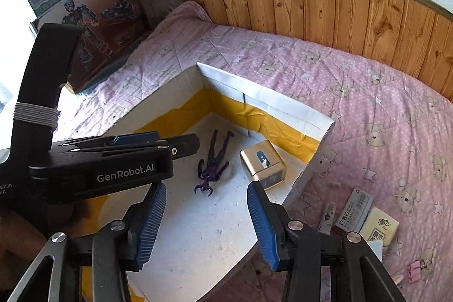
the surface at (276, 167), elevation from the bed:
4.6 centimeters
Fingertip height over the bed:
16.4 centimeters
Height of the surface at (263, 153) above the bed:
4.7 centimeters
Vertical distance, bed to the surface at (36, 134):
24.4 centimeters
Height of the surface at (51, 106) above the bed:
24.7 centimeters
